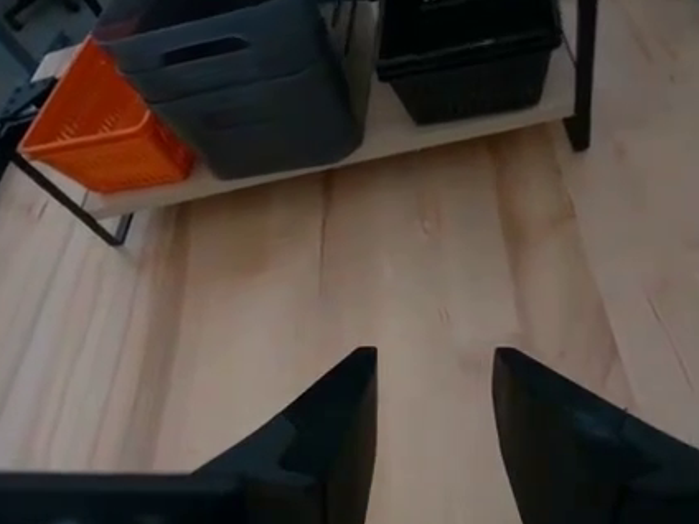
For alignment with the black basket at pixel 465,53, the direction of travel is right.
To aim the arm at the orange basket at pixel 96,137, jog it 222 mm to the left and 25 mm up.
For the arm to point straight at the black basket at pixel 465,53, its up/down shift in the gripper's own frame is 77 mm up.
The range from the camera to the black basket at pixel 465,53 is 320 mm.
